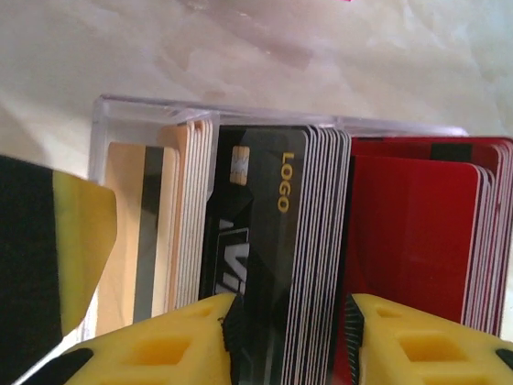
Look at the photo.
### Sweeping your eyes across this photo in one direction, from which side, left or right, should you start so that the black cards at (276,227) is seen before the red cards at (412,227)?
Left.

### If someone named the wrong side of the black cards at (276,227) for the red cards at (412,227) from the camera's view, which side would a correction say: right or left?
Right.

